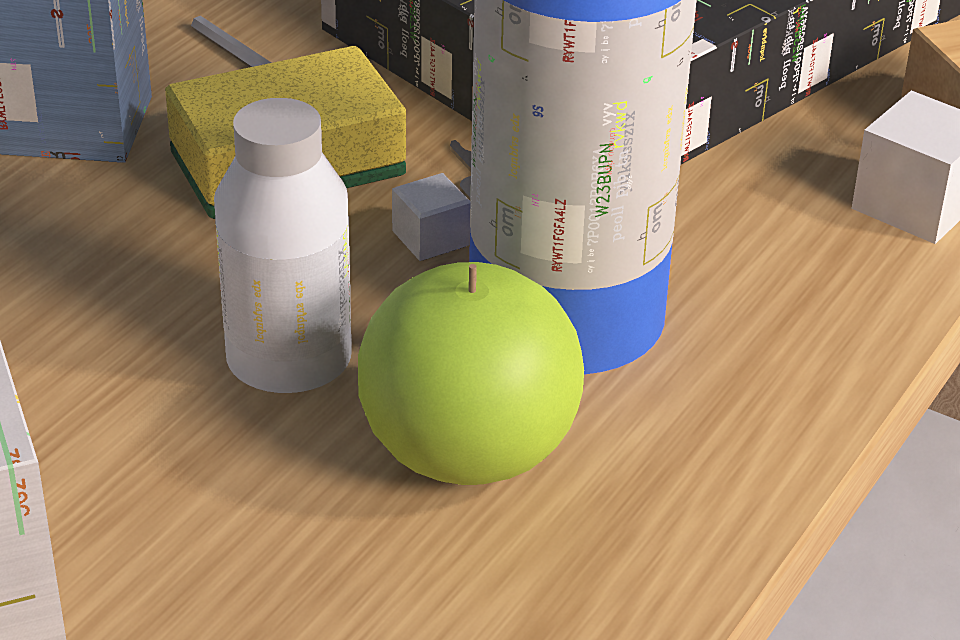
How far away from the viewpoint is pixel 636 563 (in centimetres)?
67.3

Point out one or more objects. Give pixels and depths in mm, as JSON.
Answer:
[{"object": "bottle", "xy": [283, 251], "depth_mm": 698}]

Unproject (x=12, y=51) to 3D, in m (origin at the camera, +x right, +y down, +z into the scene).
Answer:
(-0.191, -0.110, 0.822)

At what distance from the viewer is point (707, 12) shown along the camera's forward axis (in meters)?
0.856

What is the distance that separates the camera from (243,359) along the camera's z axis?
2.409 feet

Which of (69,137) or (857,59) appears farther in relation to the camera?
(857,59)

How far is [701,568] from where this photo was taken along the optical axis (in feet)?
2.203

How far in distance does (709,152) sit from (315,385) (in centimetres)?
22.6

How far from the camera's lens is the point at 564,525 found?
0.686m

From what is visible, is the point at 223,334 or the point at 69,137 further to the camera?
the point at 69,137

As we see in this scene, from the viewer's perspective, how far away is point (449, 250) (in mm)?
805

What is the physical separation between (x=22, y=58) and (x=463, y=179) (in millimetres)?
187

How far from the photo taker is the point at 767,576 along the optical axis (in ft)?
2.195

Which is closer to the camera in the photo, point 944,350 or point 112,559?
point 112,559

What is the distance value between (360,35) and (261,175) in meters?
0.244

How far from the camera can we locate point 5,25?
814 mm

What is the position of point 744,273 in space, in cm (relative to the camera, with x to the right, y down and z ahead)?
(10.5, -1.8, 80.0)

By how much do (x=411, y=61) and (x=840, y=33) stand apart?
7.53 inches
